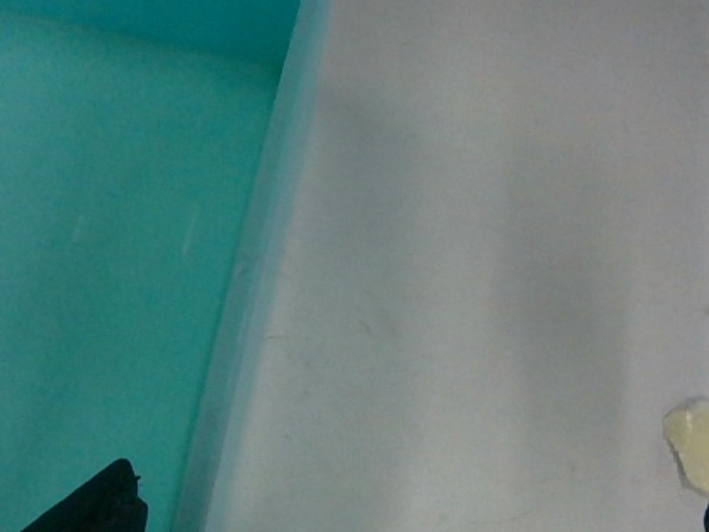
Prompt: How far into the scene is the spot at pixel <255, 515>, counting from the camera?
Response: roughly 170 mm

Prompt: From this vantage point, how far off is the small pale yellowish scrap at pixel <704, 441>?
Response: roughly 188 mm

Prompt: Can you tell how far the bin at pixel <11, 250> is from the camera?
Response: roughly 197 mm

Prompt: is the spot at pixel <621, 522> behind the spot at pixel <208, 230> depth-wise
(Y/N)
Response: N

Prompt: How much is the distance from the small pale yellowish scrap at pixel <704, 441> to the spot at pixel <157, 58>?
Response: roughly 202 mm

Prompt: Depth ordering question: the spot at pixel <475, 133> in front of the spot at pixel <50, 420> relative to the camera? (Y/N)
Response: N

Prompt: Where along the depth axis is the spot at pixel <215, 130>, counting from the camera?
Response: roughly 219 mm

